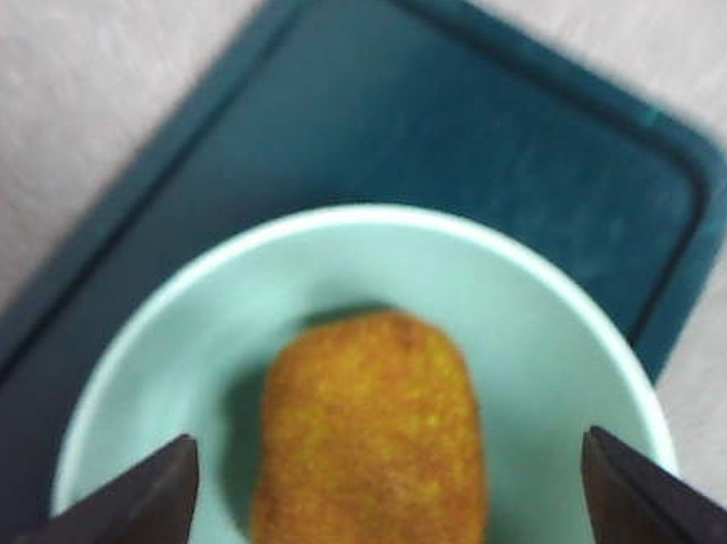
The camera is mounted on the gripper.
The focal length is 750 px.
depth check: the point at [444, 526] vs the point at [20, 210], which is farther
the point at [20, 210]

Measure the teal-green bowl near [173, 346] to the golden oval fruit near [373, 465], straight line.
5.2 cm

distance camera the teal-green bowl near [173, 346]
17.1 cm

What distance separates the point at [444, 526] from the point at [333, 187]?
11.2 cm

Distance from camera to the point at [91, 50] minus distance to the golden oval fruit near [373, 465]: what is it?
8.5 cm

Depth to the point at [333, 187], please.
23.2 cm

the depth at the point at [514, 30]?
24.8 cm

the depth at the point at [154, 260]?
22.2 cm

